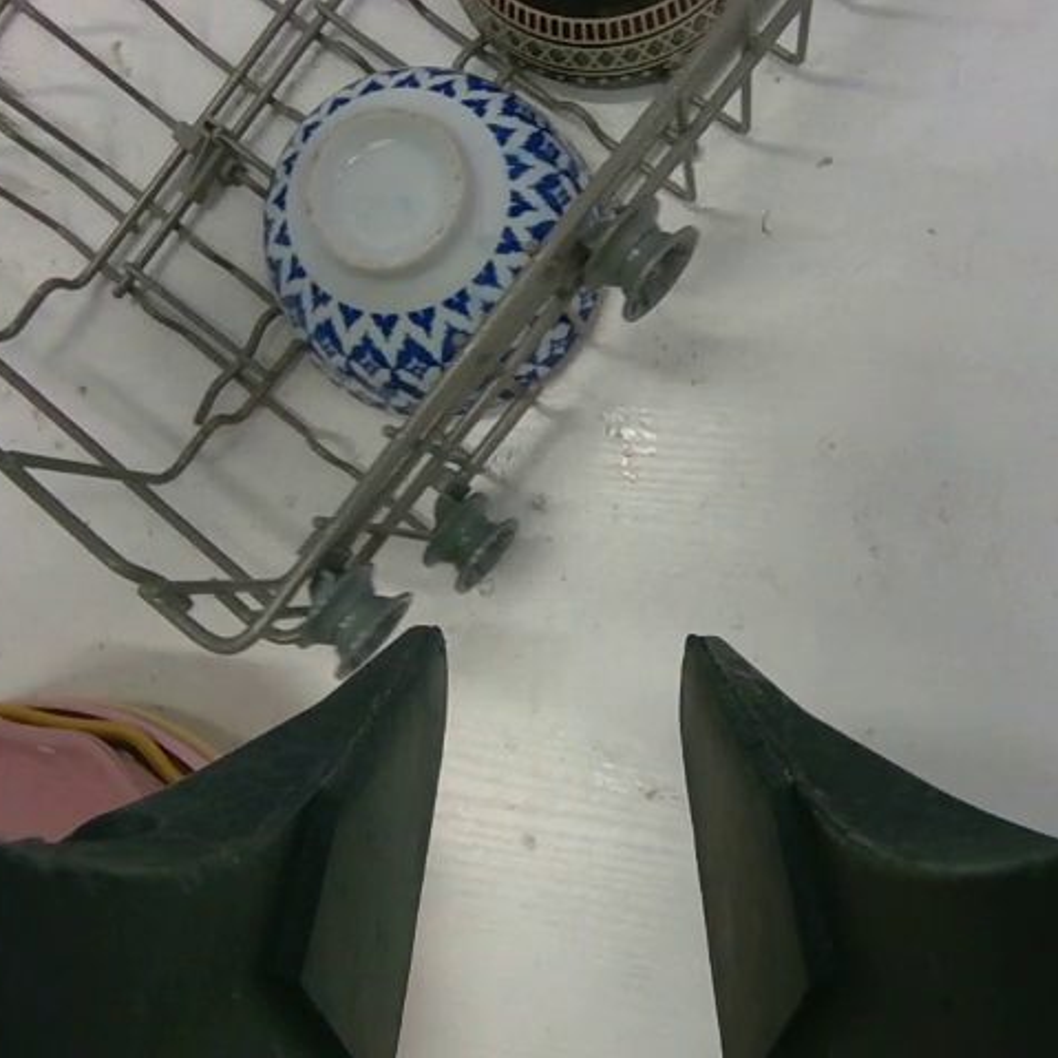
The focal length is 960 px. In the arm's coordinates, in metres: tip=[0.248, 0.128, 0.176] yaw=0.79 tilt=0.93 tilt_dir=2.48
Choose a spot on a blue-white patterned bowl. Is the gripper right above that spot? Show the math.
Blue-white patterned bowl: at (425, 173)
Spot straight below the gripper: (649, 606)
Offset right in the image: about -0.056 m
Offset up in the image: about 0.123 m
Image right, in the arm's axes = (cos(yaw), sin(yaw)) = (cos(0.79), sin(0.79)) = (0.704, 0.710)
Image up, in the arm's axes = (-sin(yaw), cos(yaw)) = (-0.710, 0.704)
Move = offset right * image right + offset up * image up = -0.056 * (0.704, 0.710) + 0.123 * (-0.710, 0.704) = (-0.127, 0.047) m
Target = tip + move = (0.248, 0.128) + (-0.127, 0.047) = (0.121, 0.175) m
Distance to move = sqrt((-0.127)^2 + 0.047^2) = 0.135 m
Lined up (within 0.02 m)? 0.135 >= 0.02, so no
